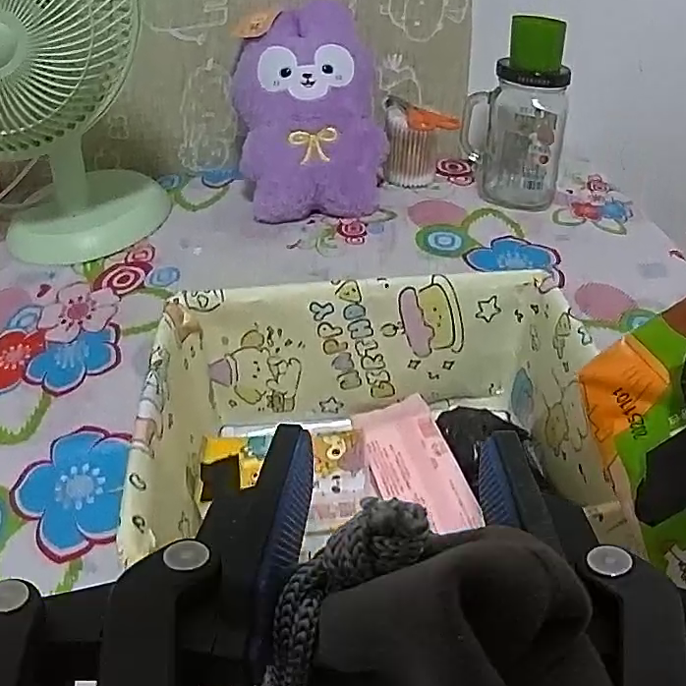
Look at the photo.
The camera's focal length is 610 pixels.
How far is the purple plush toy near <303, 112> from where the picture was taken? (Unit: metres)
0.523 metres
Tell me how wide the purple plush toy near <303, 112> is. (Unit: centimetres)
12.8 centimetres
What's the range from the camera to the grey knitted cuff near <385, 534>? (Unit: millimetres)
77 millimetres
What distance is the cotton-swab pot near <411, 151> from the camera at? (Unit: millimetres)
600 millimetres
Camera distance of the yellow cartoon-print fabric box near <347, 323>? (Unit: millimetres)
299 millimetres
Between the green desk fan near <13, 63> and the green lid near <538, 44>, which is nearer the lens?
the green desk fan
